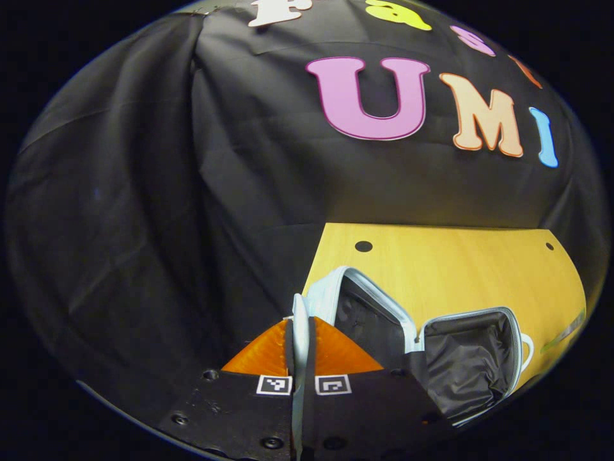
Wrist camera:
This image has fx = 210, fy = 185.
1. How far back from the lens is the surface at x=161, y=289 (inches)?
16.2in.
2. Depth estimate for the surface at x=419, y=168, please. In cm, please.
About 51.7cm from the camera.
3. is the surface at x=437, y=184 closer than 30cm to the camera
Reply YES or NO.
NO
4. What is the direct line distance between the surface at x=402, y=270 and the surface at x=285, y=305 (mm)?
Around 698mm.
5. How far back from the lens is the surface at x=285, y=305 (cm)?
Around 99.3cm.
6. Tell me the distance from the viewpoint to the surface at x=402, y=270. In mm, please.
It's roughly 493mm from the lens.
